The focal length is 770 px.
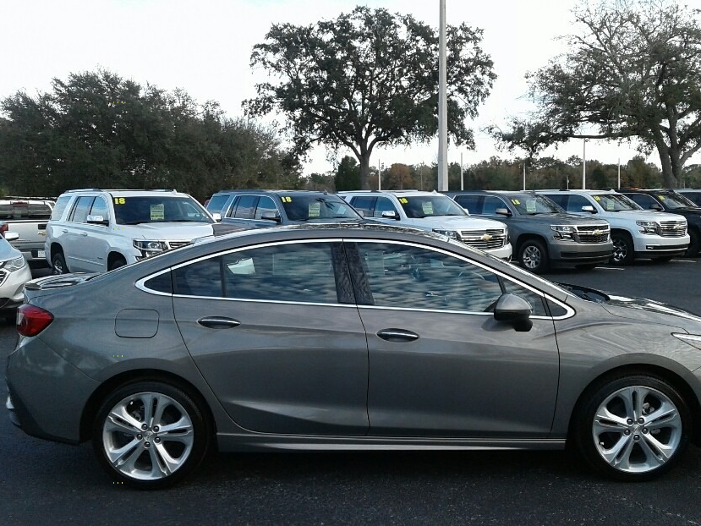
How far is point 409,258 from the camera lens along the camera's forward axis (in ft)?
15.1

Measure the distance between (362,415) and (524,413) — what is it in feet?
3.10

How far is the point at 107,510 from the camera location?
4.27 metres

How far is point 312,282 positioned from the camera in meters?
4.60

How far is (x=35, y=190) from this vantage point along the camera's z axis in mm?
38984

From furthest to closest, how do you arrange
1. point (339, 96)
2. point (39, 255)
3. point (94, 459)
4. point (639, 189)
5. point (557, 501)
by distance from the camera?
point (339, 96) → point (639, 189) → point (39, 255) → point (94, 459) → point (557, 501)

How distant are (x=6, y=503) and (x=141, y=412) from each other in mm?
871

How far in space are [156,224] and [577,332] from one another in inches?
357

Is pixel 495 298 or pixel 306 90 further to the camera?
pixel 306 90

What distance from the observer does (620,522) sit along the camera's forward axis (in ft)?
13.0

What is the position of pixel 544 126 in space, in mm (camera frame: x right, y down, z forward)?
(8696, -6133, 34140)

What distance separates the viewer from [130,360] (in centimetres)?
442

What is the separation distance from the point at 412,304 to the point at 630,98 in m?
29.6

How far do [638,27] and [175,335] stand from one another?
104 ft

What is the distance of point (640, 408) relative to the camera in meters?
4.45

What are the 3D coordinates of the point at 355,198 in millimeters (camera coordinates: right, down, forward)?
(123, -1528, 18120)

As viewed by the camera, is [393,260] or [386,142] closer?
[393,260]

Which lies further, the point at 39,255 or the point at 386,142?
the point at 386,142

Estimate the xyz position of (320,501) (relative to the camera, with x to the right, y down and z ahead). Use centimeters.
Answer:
(-17, 134, 434)

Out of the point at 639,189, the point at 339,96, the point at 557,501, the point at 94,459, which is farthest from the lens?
the point at 339,96

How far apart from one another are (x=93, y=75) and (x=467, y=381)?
131 feet

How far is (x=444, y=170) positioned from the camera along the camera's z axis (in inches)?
988

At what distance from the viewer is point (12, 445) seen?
5375mm
